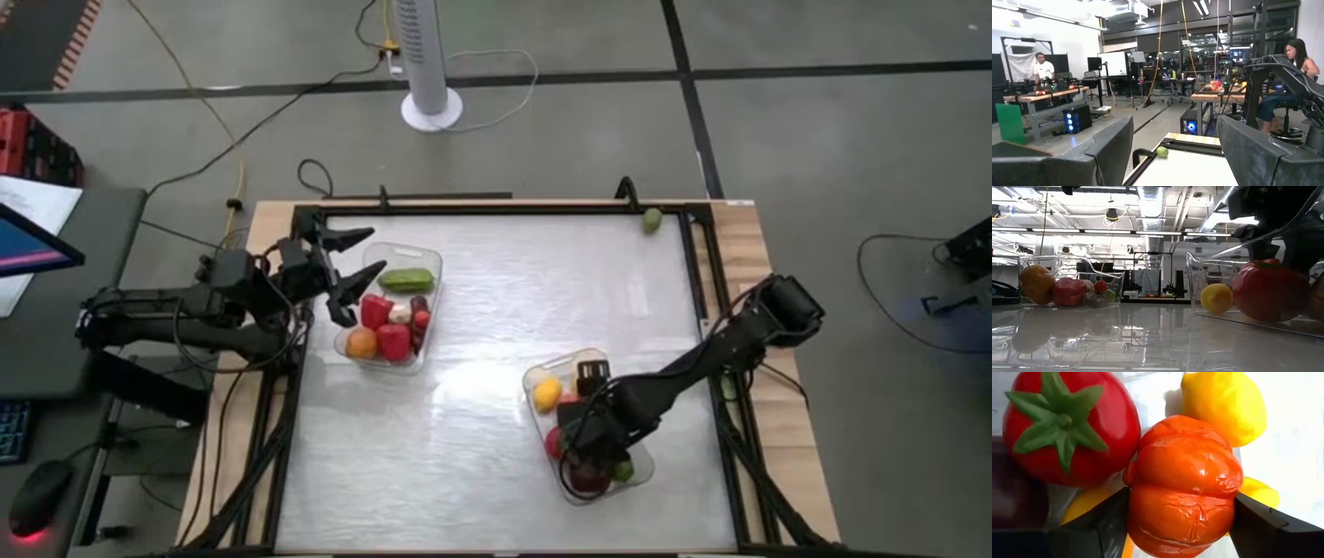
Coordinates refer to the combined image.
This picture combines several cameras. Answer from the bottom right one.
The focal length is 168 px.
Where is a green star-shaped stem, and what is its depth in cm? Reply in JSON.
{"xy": [1064, 431], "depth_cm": 7.4}
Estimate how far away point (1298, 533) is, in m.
0.051
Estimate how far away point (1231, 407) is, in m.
0.097
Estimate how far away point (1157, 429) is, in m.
0.086
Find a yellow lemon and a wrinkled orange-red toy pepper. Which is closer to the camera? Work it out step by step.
Yellow lemon: pixel (1226, 403), depth ≈ 9.7 cm
Wrinkled orange-red toy pepper: pixel (1181, 509), depth ≈ 7.1 cm
Depths: 7.1 < 9.7
Answer: wrinkled orange-red toy pepper
